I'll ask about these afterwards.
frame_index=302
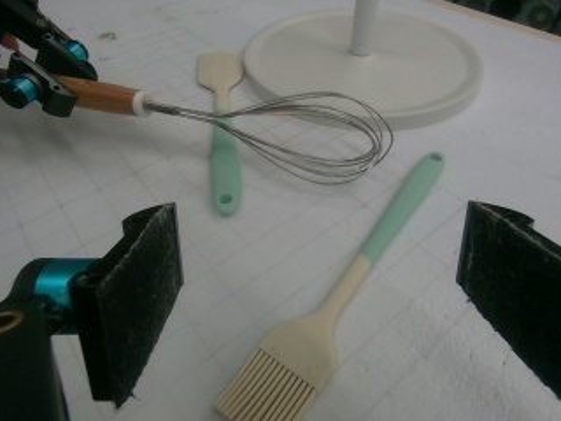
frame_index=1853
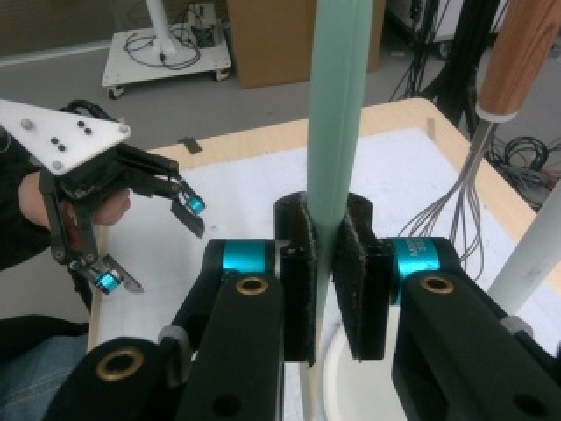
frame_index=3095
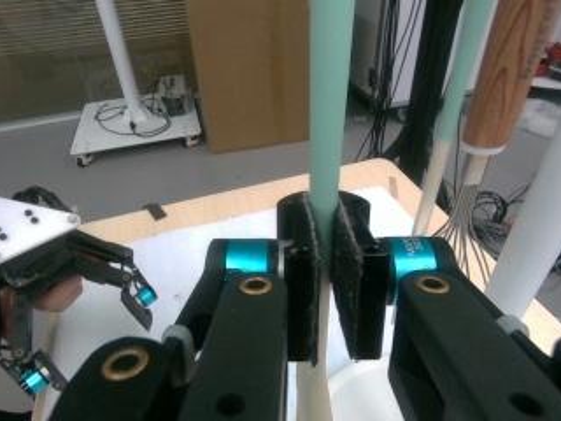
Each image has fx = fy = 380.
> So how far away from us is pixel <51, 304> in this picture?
32.8 cm
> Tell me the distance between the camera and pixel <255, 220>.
60.1 cm
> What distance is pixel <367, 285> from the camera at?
7.9 cm
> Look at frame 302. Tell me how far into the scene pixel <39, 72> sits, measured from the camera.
22.8 cm
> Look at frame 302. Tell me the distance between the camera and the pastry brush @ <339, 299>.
17.9 cm
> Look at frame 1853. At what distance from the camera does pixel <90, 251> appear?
30.7 cm
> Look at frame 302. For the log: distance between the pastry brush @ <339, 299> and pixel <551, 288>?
11.5 cm
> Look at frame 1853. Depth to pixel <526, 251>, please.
18.6 cm
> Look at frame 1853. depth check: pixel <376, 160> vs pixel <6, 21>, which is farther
pixel <6, 21>
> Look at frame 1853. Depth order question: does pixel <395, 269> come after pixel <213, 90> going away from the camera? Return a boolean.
false
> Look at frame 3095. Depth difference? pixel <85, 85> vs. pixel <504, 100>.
219.1 cm
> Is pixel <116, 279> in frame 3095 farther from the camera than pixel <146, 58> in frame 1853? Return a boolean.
false
